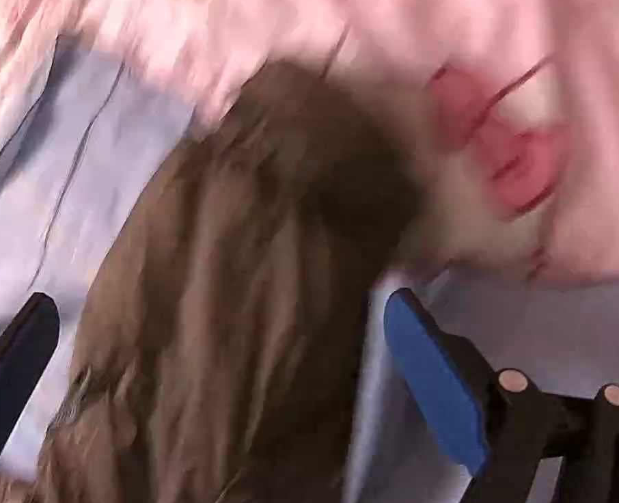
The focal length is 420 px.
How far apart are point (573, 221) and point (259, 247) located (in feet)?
0.378

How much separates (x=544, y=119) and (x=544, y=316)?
0.071 meters

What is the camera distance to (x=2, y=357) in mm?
71

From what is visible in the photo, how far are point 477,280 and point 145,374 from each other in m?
0.120

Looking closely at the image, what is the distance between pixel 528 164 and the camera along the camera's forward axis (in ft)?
0.464

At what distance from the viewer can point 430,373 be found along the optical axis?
0.092 metres

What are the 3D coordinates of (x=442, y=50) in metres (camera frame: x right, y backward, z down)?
(0.057, -0.152, -0.077)

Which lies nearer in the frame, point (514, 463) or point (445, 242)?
point (514, 463)

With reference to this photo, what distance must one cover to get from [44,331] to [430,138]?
5.70 inches

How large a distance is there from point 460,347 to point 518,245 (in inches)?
2.84

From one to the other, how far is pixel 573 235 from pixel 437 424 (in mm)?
95

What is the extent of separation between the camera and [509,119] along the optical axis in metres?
0.144

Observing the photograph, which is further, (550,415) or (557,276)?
(557,276)

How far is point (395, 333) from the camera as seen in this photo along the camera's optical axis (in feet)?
0.356

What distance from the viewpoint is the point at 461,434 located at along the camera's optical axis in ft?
0.249

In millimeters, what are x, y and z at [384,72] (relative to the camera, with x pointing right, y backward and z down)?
(33, -159, -71)

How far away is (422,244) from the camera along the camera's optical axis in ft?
0.514

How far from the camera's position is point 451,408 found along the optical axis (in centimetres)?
8.1

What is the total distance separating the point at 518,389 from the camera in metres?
0.076

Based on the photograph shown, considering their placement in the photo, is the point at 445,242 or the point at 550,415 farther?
the point at 445,242

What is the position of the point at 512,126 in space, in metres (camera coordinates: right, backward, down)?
(0.080, -0.143, -0.043)
